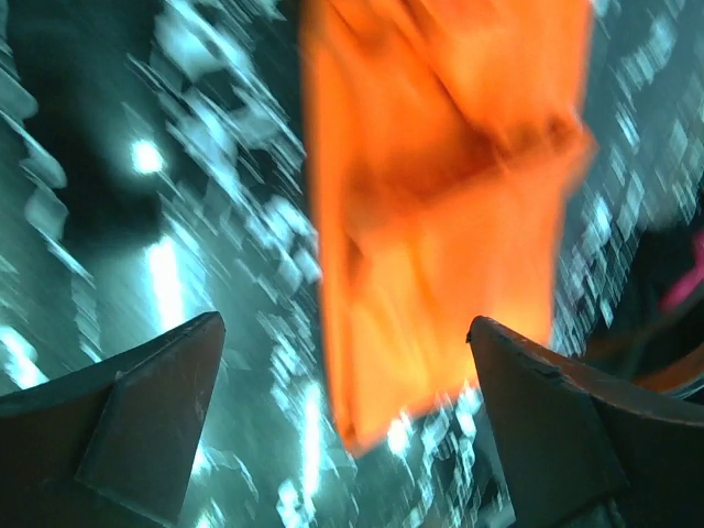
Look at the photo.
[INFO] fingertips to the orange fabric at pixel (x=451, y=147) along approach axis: 12 centimeters
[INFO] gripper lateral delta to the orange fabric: Right 6 centimeters
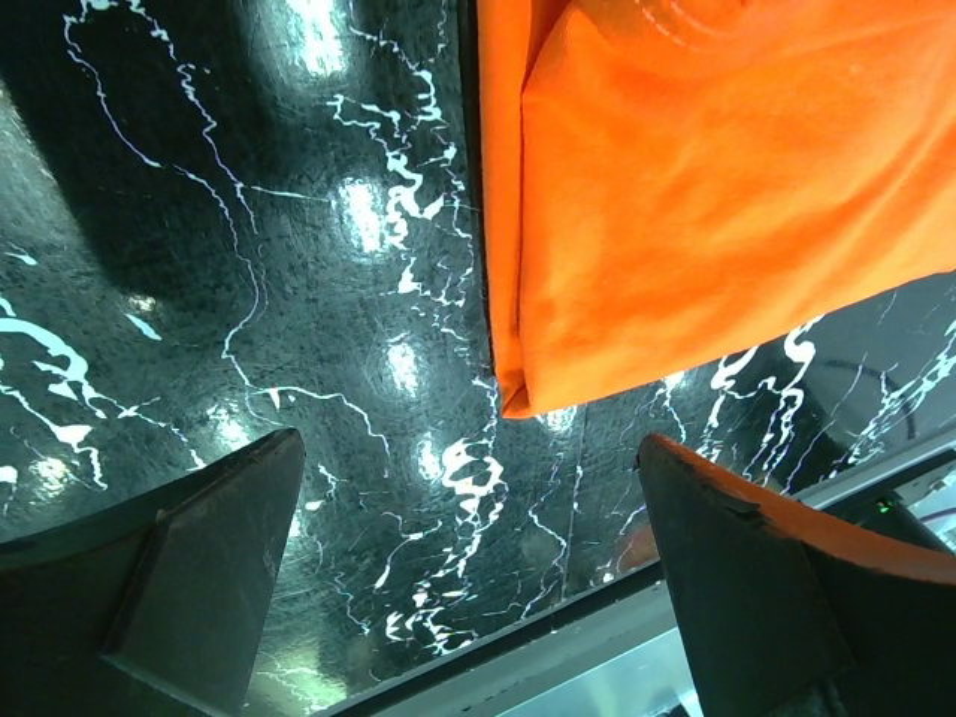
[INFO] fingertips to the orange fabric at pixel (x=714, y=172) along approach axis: 7 centimeters
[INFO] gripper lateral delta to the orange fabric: Right 7 centimeters
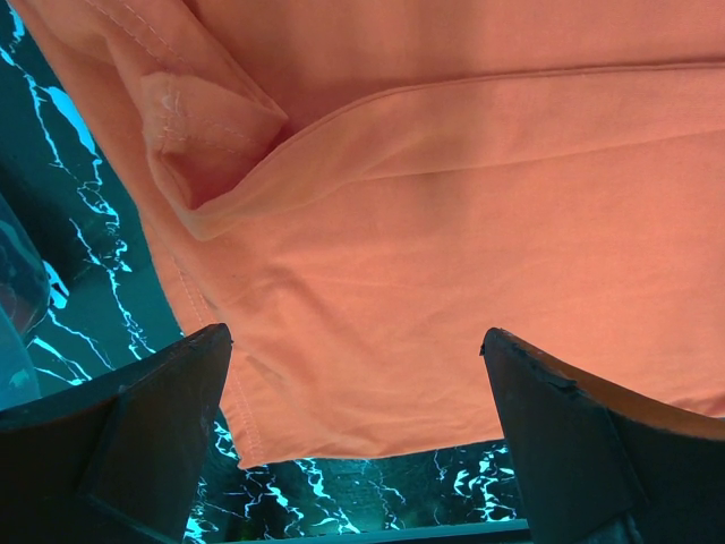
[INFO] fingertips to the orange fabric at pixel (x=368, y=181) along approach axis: 7 centimeters
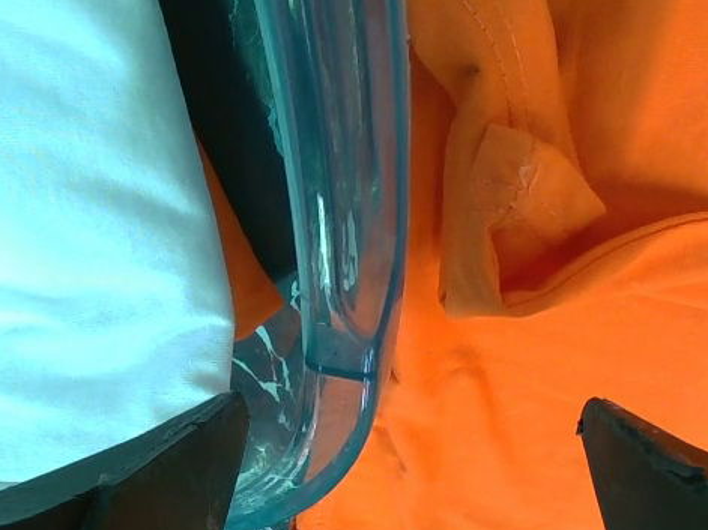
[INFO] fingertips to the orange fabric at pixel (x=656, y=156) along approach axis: 7 centimeters
